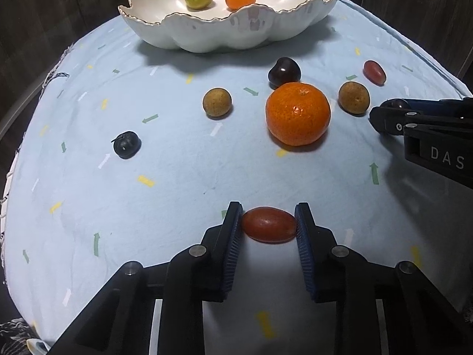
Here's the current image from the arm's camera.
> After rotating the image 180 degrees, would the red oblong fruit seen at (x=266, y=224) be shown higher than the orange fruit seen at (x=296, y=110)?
yes
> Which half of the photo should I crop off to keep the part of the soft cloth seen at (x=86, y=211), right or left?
right
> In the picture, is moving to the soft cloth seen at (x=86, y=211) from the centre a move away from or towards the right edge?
away from
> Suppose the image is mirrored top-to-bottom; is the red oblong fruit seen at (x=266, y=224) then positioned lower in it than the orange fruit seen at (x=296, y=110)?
no
